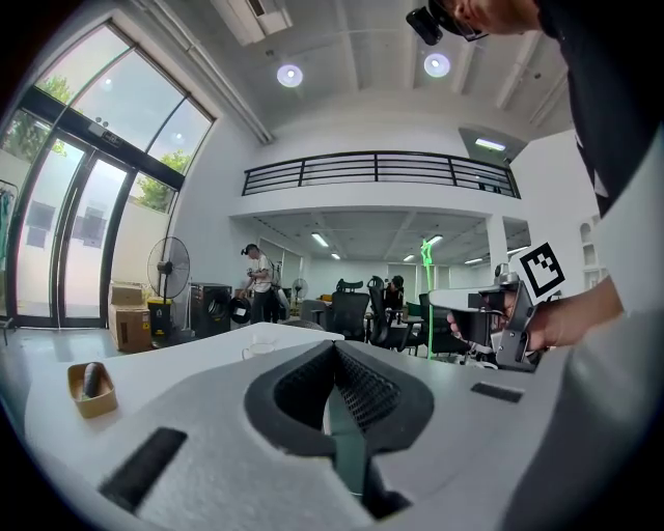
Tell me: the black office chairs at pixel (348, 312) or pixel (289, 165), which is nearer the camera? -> black office chairs at pixel (348, 312)
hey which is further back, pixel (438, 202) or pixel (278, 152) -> pixel (278, 152)
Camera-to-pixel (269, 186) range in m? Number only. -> 3.33
